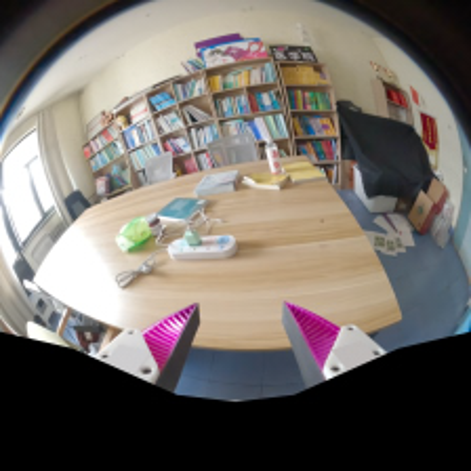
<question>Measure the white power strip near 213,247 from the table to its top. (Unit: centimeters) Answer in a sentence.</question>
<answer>Its top is 3.2cm up.</answer>
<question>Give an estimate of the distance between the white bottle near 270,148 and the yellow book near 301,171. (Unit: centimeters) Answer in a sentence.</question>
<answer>The distance is about 21.4cm.</answer>
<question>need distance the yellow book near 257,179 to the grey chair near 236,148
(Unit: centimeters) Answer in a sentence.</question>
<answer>The distance is about 98.8cm.</answer>
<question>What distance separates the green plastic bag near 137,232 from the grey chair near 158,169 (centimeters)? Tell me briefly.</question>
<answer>About 179.8cm.</answer>
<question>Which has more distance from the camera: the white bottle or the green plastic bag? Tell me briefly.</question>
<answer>Looks like the white bottle.</answer>
